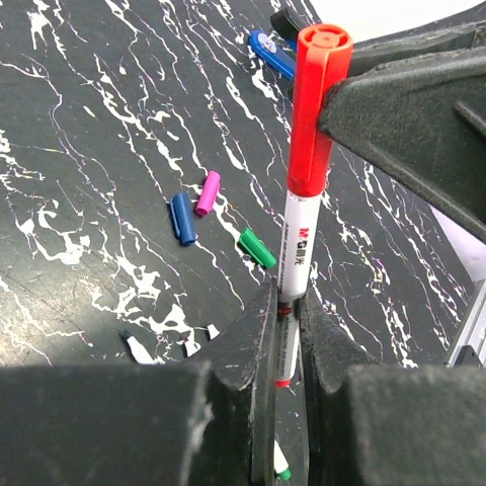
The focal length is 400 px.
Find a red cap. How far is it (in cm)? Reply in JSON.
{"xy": [324, 50], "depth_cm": 8.7}
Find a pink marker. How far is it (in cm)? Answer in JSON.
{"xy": [212, 186], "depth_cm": 34.5}
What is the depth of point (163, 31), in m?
0.39
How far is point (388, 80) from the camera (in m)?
0.09
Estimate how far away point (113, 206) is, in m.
0.29
